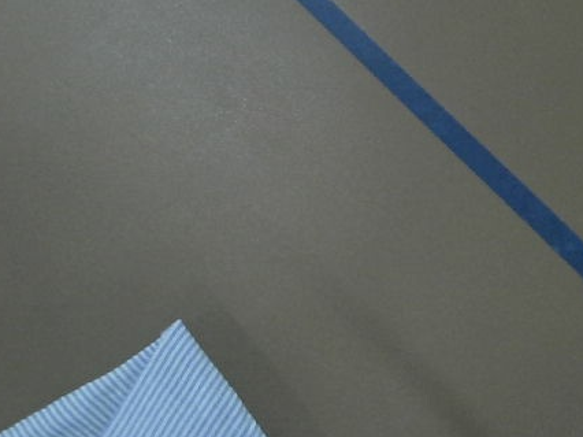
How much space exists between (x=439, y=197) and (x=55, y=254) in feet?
0.49

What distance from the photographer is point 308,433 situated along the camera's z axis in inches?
8.86

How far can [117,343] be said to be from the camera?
0.23 m

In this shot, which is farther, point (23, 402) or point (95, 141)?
point (95, 141)

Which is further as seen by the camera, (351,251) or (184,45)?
(184,45)

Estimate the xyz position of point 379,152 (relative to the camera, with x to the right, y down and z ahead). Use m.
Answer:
(0.034, -0.026, 0.250)

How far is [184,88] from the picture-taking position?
25.9cm

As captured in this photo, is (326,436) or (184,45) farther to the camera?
(184,45)

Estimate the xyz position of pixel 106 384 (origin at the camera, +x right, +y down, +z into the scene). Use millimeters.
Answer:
(-68, 61, 228)

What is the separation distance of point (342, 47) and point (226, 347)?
12.9cm

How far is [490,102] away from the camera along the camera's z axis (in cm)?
25.3

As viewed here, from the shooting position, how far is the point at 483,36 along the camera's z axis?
0.852 ft

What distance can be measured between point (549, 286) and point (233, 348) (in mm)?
117

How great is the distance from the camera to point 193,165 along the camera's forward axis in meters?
0.25

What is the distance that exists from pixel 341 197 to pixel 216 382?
8.4cm

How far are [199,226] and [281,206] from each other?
0.03m

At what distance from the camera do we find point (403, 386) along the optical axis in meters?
0.23

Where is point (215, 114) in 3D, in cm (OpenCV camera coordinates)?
(-3.1, -4.2, 25.6)

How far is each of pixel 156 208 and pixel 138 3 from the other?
92 mm

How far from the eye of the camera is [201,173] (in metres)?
0.25

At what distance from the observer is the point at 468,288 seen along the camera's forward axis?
236mm
